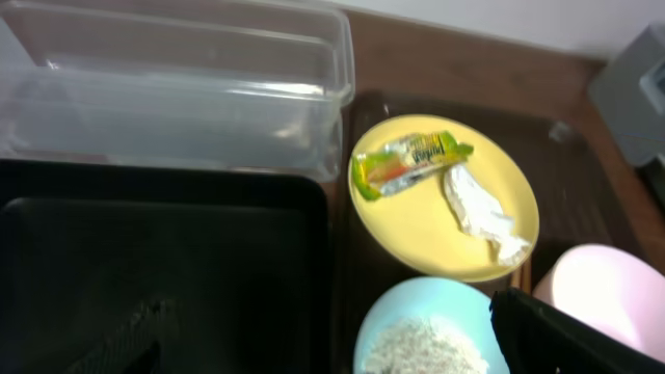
The vector from the blue bowl seen at [426, 332] to the wrapper seen at [409, 161] has a length of 15.9 cm.
Side to side, the width of the wrapper is about 4.9 cm.
